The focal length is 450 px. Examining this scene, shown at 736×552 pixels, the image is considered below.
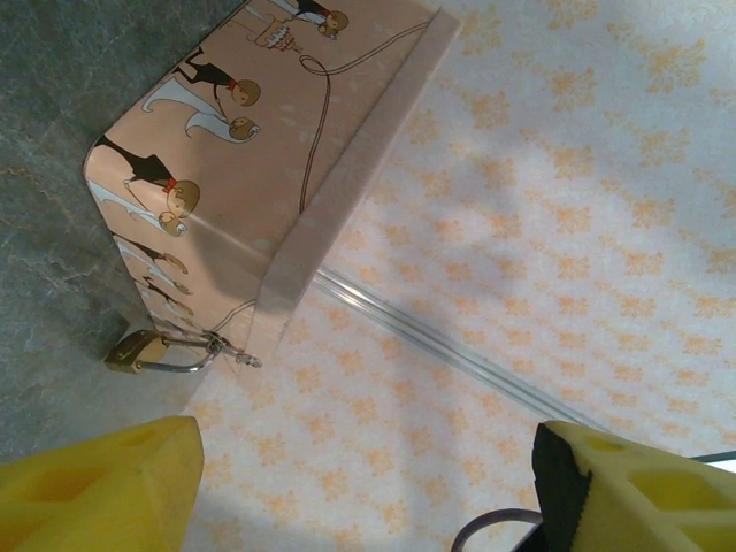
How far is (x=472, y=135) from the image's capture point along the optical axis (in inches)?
23.16

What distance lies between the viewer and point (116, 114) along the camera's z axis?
0.151 meters

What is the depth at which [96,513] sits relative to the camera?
0.200 feet

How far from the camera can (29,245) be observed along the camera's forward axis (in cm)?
14.7

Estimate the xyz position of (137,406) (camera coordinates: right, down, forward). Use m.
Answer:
(-0.202, 0.116, 0.403)

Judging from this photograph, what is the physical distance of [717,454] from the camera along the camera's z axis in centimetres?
90.0

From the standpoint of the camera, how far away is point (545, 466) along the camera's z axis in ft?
0.282

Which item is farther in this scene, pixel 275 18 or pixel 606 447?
pixel 275 18

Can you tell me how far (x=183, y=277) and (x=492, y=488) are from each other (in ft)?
2.789

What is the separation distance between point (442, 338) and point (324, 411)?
28.9cm

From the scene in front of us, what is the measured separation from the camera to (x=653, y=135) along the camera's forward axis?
0.501m

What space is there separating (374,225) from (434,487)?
0.490 metres

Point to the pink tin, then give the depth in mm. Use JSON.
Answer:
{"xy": [247, 161], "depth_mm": 159}

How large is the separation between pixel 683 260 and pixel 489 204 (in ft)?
0.879

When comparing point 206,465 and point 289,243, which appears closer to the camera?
point 289,243

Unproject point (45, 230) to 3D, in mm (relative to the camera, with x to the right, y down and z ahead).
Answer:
(-106, -16, 150)

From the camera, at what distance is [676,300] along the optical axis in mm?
658

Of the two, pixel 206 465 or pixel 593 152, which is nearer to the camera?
pixel 593 152

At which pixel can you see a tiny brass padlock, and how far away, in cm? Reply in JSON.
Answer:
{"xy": [138, 349], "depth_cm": 26.2}
